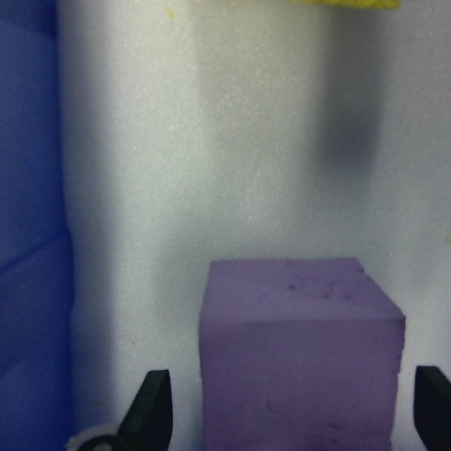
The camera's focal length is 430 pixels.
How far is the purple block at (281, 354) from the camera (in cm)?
12.2
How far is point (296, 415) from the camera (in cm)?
12.7
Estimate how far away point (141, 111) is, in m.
0.16
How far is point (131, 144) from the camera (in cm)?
16.3
